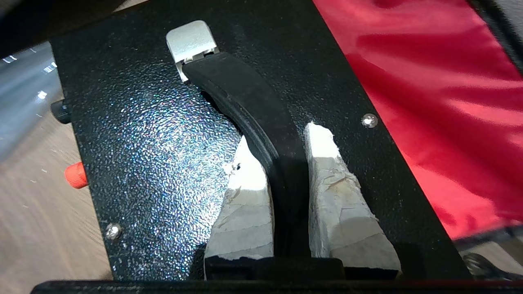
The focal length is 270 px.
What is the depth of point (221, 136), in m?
0.15
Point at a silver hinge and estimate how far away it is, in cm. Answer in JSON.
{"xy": [189, 41], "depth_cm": 16.2}
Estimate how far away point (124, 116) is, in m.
0.16
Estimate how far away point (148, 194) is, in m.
0.14
